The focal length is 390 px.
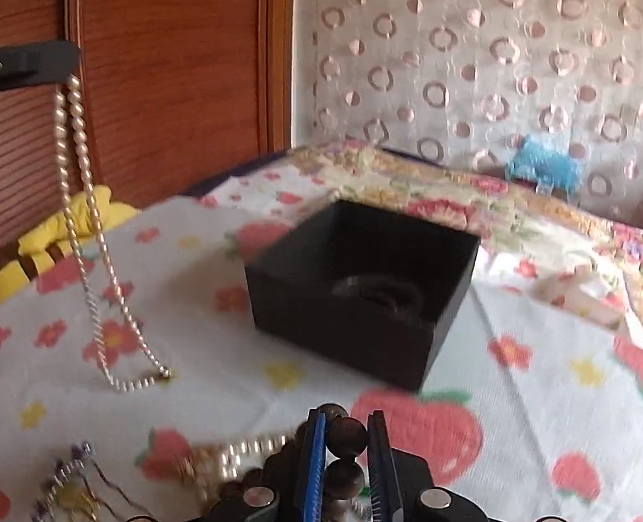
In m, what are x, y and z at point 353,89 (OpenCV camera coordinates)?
(0.171, -1.019, 2.120)

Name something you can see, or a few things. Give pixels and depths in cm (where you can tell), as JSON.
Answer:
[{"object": "pearl necklace", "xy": [98, 232]}, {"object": "dark wooden bead bracelet", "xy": [345, 473]}, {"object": "flowery bed sheet", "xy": [536, 407], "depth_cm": 21.0}, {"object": "black box", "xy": [361, 288]}]

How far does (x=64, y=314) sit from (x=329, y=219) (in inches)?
10.20

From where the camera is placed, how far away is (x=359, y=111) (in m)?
2.175

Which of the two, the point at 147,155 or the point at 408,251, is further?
the point at 147,155

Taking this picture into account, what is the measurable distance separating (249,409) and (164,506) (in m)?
0.080

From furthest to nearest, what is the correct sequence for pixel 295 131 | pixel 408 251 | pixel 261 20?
pixel 295 131
pixel 261 20
pixel 408 251

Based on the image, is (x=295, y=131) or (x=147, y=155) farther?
(x=295, y=131)

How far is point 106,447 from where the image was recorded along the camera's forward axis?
191 mm

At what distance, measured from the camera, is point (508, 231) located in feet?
3.389

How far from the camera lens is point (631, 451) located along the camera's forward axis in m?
0.171

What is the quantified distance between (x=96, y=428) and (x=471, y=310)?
29.2cm

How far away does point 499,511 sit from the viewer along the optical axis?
154 mm

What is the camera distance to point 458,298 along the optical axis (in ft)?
0.820

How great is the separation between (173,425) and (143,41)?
101.5 cm

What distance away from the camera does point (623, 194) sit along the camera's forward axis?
1.525 m

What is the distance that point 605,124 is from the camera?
1.476 metres

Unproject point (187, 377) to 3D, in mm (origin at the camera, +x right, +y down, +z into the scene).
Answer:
(-91, 75, 240)
